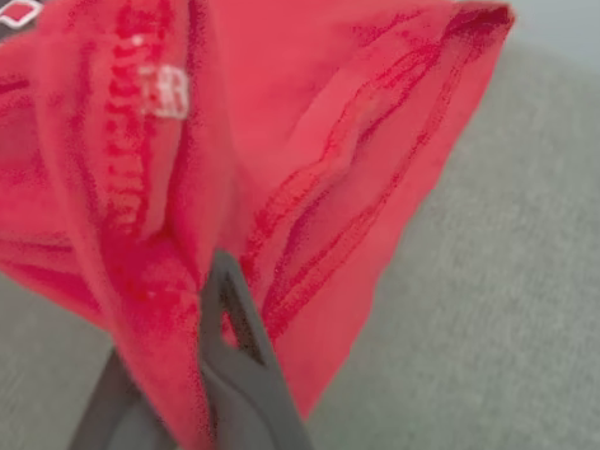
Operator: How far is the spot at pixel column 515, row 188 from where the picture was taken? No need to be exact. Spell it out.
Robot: twenty-five centimetres
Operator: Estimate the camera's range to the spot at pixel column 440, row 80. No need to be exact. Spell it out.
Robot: twenty-six centimetres
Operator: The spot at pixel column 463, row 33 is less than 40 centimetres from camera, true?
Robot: yes
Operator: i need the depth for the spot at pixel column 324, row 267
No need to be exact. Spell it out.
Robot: twenty centimetres
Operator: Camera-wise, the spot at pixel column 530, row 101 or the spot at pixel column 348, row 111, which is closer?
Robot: the spot at pixel column 348, row 111
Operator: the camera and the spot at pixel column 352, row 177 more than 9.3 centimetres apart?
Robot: yes
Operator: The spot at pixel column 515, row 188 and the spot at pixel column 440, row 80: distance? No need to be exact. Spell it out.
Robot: five centimetres
